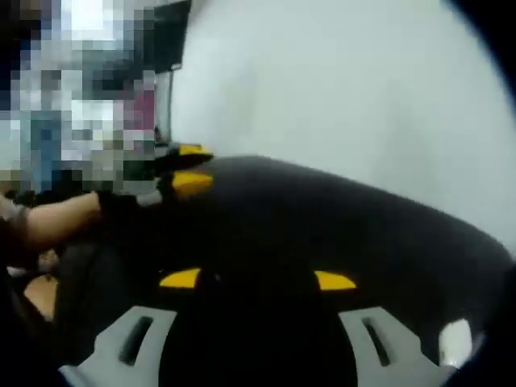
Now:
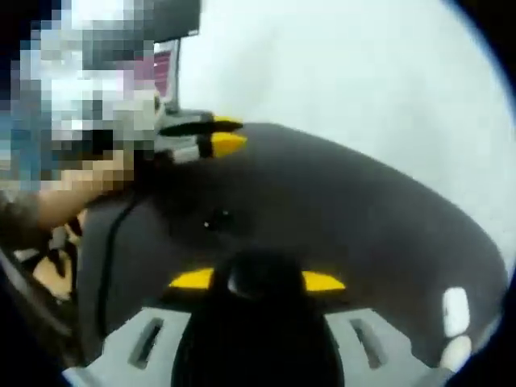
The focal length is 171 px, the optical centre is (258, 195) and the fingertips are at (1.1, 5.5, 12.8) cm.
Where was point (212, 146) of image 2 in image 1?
[174, 190]
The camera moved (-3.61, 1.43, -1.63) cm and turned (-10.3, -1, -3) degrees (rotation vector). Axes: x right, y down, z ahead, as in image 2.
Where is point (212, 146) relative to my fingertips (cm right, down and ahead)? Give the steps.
Same point in image 1: (174, 190)
Lens distortion: too large to triangulate
Depth by eye ≈ 20.8 cm
Right of the camera ≈ -5.9 cm
Down from the camera ≈ -6.3 cm
From the fingertips = (right, down, depth) - fingertips = (-5.9, -6.3, 20.8) - (1.1, 5.5, 12.8) = (-7.0, -11.8, 8.0) cm
Between the fingers? no
